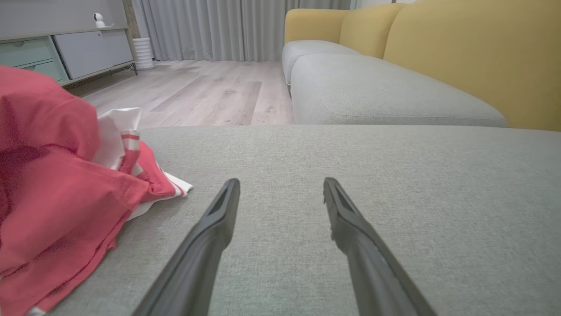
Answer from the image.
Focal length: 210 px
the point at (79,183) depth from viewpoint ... 13.8 cm
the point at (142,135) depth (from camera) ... 35.0 cm
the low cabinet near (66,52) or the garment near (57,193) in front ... the garment
